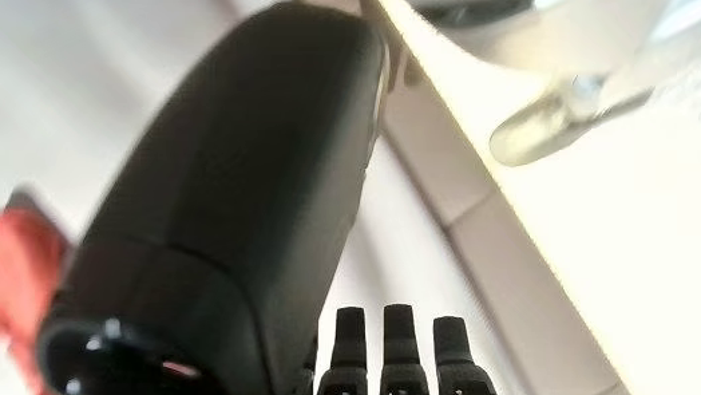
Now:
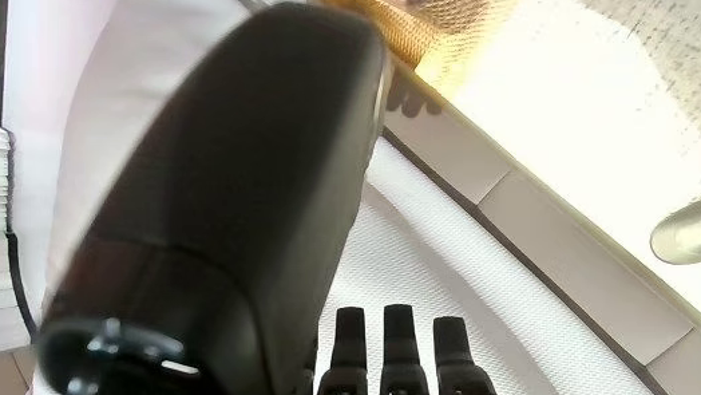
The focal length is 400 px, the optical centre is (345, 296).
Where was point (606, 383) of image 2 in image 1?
[415, 221]
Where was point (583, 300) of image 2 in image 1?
[415, 150]
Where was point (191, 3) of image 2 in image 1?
out of view
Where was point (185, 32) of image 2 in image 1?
out of view
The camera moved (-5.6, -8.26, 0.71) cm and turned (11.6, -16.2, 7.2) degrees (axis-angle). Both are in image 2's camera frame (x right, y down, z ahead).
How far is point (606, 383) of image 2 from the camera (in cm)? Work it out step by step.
Same point in image 1: (415, 221)
Lens distortion: small
With the camera's turn undone = (415, 221) rotated by (-11.6, 16.2, -7.2) degrees = (532, 284)
Parallax in y = 284 − 383 = -99 px
Pixels from centre = 284 − 296 = -12 px
Depth = (focal length × move down − pixels from centre × move ahead) ÷ parallax = (400 × (-8.26) − (-12) × 0.71) ÷ (-99) = (-3304 − (-8.52)) ÷ (-99) = -3295.48 ÷ (-99) = 33.3 cm
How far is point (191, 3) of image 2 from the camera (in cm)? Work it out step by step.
Same point in image 1: out of view, so can't triangulate
Depth by eye ≈ 50.0 cm
